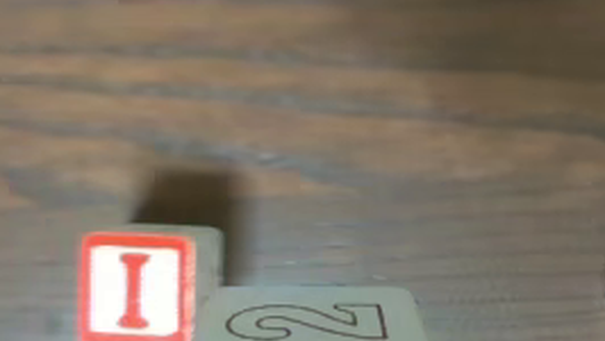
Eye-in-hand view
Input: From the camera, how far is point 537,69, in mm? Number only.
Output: 204
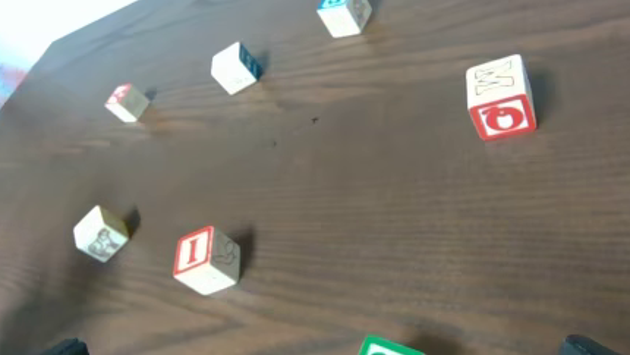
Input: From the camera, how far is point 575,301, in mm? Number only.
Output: 198
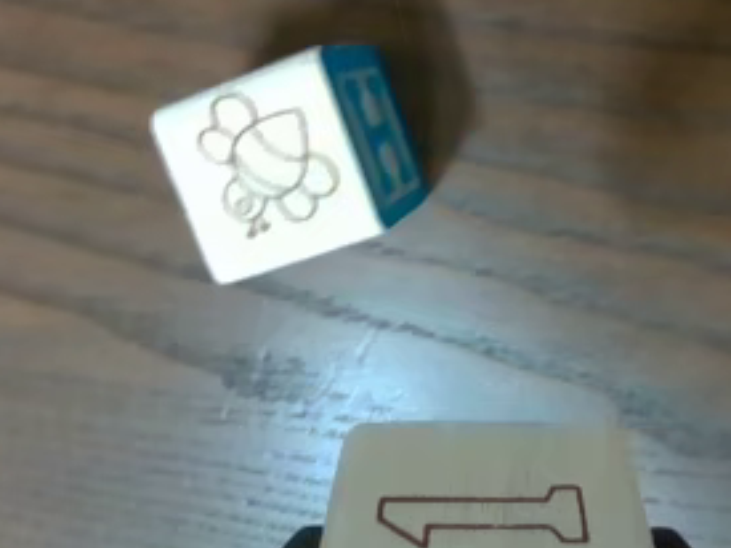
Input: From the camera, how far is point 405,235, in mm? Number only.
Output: 165
